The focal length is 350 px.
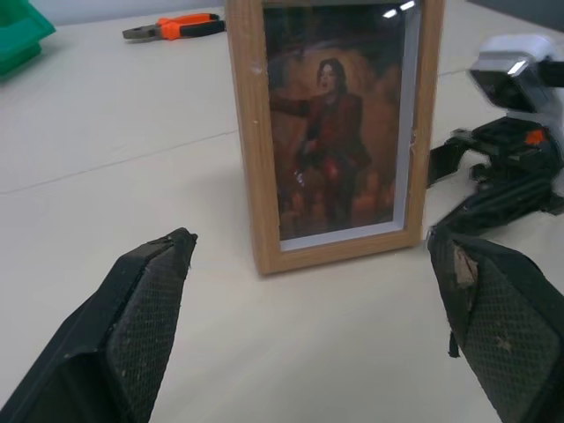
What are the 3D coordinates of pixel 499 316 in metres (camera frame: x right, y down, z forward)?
(0.044, 0.021, 0.070)

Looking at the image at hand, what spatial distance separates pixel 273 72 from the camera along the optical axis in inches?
7.04

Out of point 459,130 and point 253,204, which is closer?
point 253,204

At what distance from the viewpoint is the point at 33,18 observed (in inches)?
18.78

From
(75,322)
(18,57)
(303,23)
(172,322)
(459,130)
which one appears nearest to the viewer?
(75,322)

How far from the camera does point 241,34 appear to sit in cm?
16.2

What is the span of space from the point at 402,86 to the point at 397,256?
10.5 cm

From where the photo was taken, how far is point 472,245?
0.261 feet

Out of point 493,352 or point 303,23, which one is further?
point 303,23

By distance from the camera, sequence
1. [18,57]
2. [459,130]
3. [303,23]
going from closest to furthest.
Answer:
[303,23], [459,130], [18,57]

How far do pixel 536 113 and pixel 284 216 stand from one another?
6.97 inches

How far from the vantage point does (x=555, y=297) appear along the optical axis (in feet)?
0.205

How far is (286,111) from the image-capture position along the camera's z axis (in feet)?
0.620

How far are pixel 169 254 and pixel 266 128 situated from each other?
115 millimetres

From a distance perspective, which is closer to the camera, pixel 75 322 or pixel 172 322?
pixel 75 322

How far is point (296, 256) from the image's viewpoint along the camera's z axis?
214mm

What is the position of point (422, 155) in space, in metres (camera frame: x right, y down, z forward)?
(0.086, -0.035, 0.211)

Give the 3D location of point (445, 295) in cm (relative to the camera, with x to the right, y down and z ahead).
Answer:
(4.3, 2.2, 9.0)

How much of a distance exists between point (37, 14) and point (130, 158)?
14.23 inches

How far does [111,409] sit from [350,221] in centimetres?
18.2

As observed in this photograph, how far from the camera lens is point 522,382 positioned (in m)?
0.064

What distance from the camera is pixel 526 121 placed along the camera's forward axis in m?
0.232

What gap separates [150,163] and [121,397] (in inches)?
10.23
